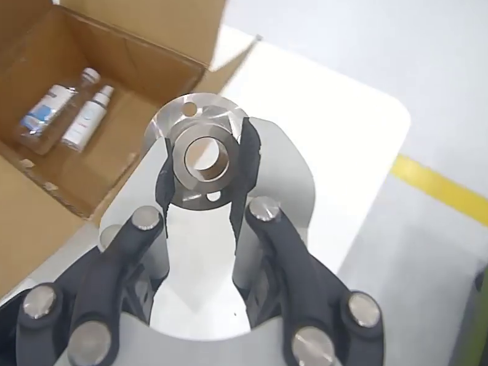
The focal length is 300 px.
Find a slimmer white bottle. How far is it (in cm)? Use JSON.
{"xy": [87, 120], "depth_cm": 51.9}
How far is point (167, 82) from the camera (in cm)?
48.1
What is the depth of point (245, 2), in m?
1.567
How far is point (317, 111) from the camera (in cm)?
53.4
